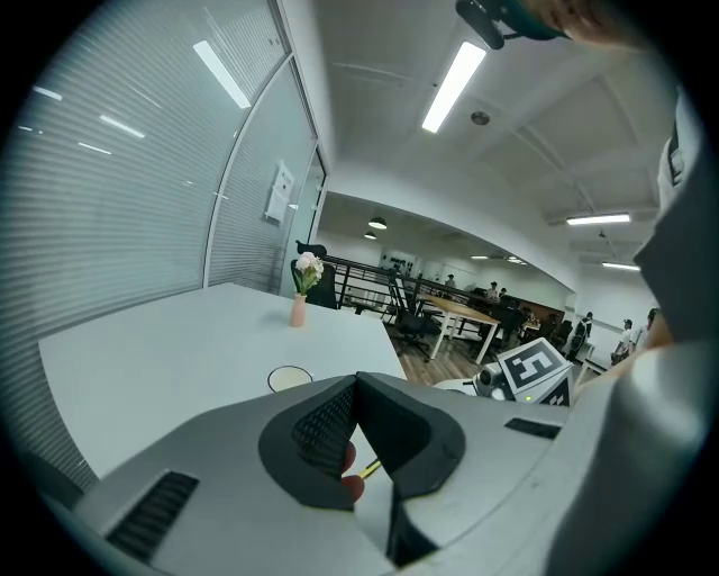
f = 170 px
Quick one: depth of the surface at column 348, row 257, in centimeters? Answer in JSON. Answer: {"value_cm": 443.2}
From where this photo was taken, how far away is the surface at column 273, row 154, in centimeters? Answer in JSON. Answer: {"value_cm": 103.0}
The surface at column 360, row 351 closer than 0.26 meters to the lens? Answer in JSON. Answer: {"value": false}
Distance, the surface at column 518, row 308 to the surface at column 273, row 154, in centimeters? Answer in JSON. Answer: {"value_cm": 362.0}
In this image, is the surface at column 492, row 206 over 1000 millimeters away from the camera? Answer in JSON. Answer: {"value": true}
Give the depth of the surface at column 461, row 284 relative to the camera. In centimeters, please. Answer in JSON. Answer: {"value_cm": 453.7}
